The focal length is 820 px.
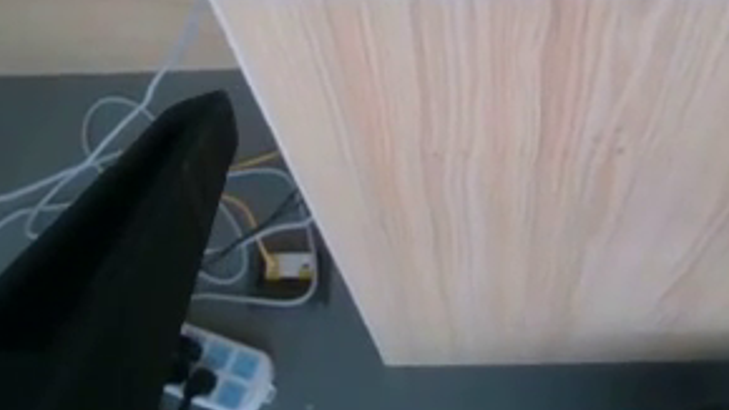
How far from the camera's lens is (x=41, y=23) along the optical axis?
1167mm

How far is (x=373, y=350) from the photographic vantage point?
3.489 ft

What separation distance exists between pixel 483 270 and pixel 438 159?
203mm

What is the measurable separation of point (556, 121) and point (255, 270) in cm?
68.9

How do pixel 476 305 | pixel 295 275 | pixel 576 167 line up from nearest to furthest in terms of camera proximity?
pixel 576 167
pixel 476 305
pixel 295 275

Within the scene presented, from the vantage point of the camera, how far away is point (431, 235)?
2.111 ft

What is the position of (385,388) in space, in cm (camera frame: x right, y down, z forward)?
(3.2, 22.1, 104.4)

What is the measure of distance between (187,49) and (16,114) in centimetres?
25.9

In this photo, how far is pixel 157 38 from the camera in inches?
46.39

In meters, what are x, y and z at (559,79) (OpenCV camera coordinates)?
(0.107, -0.068, 0.443)

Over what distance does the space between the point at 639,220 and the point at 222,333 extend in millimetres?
635

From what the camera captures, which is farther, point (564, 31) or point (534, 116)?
point (534, 116)

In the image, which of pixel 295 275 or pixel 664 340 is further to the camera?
pixel 295 275

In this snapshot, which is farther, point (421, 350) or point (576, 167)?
point (421, 350)

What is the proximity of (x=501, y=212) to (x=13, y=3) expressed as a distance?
0.798 metres

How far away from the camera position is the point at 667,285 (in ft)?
2.409

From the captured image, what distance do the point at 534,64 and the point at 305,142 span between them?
0.156 metres

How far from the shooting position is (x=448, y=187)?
0.568 metres

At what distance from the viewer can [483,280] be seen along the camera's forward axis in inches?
28.74

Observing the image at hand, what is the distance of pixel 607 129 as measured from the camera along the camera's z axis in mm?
489

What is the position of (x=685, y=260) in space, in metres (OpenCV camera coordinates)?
(0.271, 0.048, 0.680)

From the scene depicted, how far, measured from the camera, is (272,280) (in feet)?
3.630

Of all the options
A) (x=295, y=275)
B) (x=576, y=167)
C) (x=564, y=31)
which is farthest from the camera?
(x=295, y=275)
